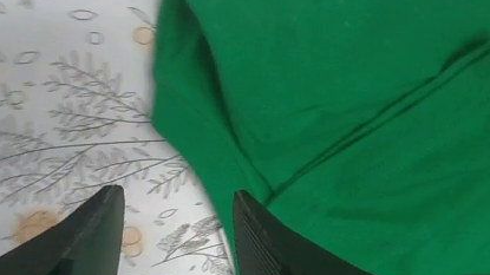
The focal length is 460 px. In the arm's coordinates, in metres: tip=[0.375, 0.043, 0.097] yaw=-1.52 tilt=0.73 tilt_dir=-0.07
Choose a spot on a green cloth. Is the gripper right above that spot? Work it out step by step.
Green cloth: at (374, 89)
Spot straight below the gripper: (159, 154)
Gap right in the image ~ 0.097 m
Gap up in the image ~ 0.032 m
Image right, in the arm's axes = (cos(yaw), sin(yaw)) = (cos(-1.52), sin(-1.52)) = (0.051, -0.999)
Image up, in the arm's axes = (-sin(yaw), cos(yaw)) = (0.999, 0.051)
Move = gap right * image right + gap up * image up = 0.097 * (0.051, -0.999) + 0.032 * (0.999, 0.051) = (0.037, -0.095) m
New position = tip + move = (0.375, 0.043) + (0.037, -0.095) = (0.412, -0.052) m
Distance to move = sqrt(0.037**2 + (-0.095)**2) = 0.102 m
Lined up (within 0.02 m)? 0.102 >= 0.02, so no
